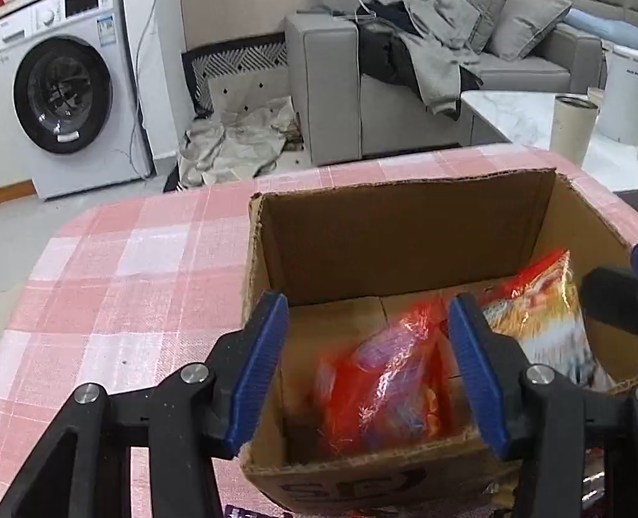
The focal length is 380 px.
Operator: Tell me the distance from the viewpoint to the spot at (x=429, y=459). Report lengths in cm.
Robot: Its depth is about 10.1 cm.
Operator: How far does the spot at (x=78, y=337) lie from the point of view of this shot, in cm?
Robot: It's about 28.5 cm away.
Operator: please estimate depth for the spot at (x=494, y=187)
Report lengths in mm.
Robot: 214 mm from the camera.
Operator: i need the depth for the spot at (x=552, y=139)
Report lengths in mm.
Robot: Around 553 mm.
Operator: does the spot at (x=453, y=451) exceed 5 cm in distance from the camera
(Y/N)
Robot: Y
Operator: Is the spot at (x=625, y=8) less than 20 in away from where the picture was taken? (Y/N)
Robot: N
